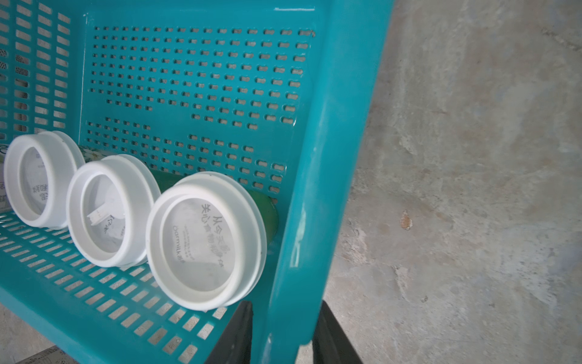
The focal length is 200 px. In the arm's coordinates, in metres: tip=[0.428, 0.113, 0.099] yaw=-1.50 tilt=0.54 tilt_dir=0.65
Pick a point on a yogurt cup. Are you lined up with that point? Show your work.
Yogurt cup: at (211, 228)
Where the gripper would land: (284, 307)
Error right in the picture: about -0.050 m
Error up in the picture: about 0.030 m
Picture right, in the arm's axes = (cos(yaw), sin(yaw)) = (cos(-1.50), sin(-1.50)) = (0.071, -0.997)
Picture up, in the arm's axes = (-sin(yaw), cos(yaw)) = (0.997, 0.071)
Move = error right * picture right + error up * picture up = -0.050 * (0.071, -0.997) + 0.030 * (0.997, 0.071) = (0.026, 0.052) m
New position = tip + move = (0.428, 0.113) + (0.026, 0.052) = (0.454, 0.165) m
Distance to move = sqrt(0.026^2 + 0.052^2) = 0.058 m
Lined up (within 0.02 m)? 0.058 >= 0.02, so no
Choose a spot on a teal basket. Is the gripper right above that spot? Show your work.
Teal basket: at (229, 87)
Where the gripper would land: (284, 307)
Error right in the picture: about -0.083 m
Error up in the picture: about 0.140 m
Picture right, in the arm's axes = (cos(yaw), sin(yaw)) = (cos(-1.50), sin(-1.50)) = (0.071, -0.997)
Picture up, in the arm's axes = (-sin(yaw), cos(yaw)) = (0.997, 0.071)
Move = error right * picture right + error up * picture up = -0.083 * (0.071, -0.997) + 0.140 * (0.997, 0.071) = (0.134, 0.093) m
New position = tip + move = (0.428, 0.113) + (0.134, 0.093) = (0.562, 0.206) m
Distance to move = sqrt(0.134^2 + 0.093^2) = 0.163 m
Lined up (within 0.02 m)? 0.163 >= 0.02, so no
